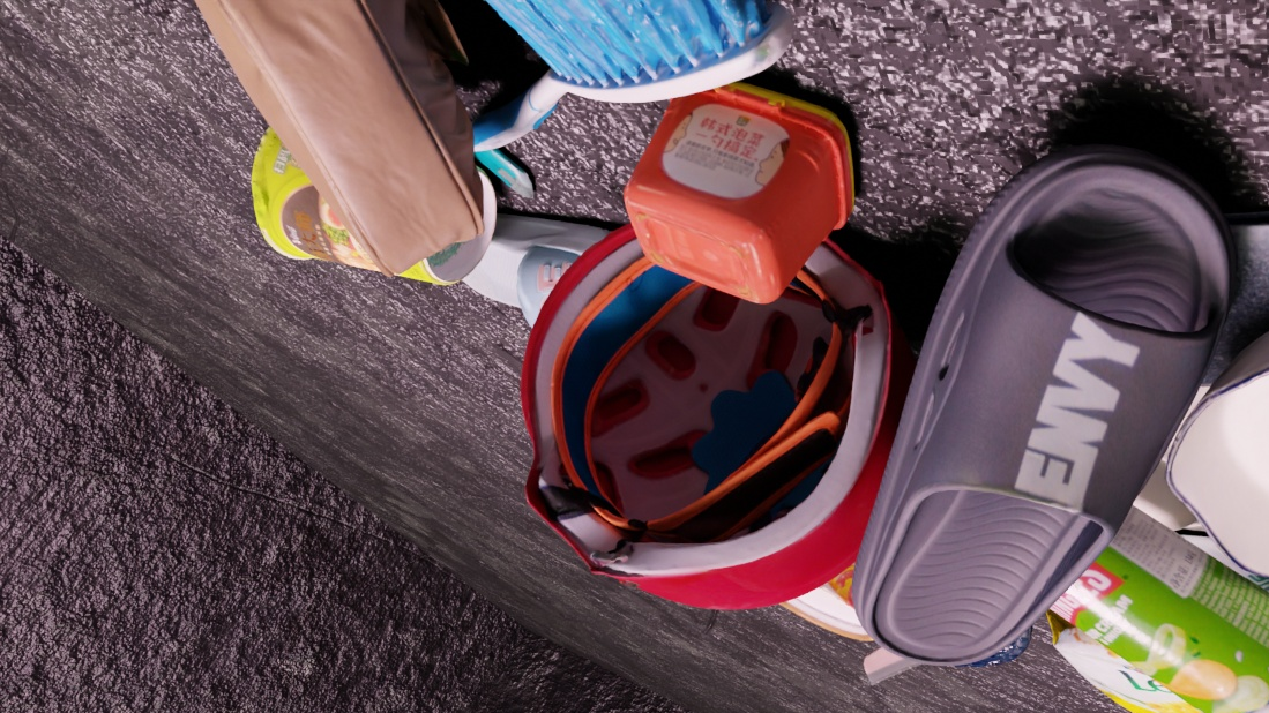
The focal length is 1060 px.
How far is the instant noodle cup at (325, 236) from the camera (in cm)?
69.4
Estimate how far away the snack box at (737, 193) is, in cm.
49.3
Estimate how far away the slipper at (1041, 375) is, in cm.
43.4
